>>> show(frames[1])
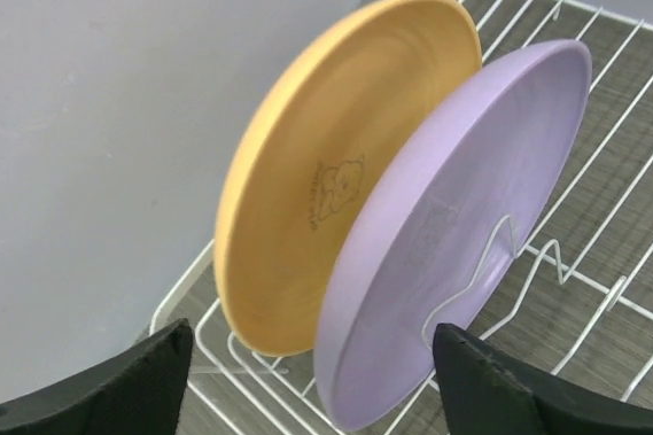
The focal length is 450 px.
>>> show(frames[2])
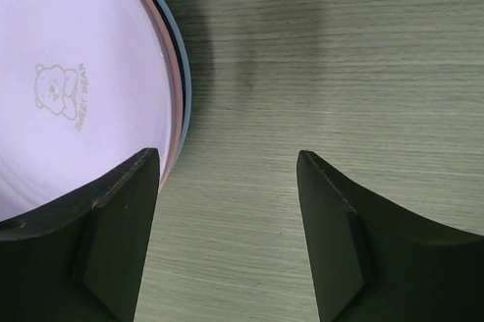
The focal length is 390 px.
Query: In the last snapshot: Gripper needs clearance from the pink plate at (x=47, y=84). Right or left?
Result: right
